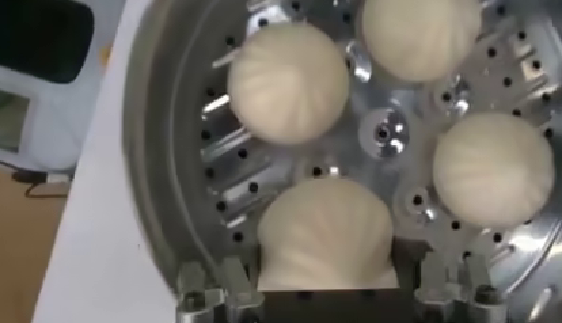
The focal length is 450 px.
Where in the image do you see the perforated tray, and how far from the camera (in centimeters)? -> (384,133), 29 cm
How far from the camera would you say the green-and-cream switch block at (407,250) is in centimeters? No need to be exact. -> Not in view
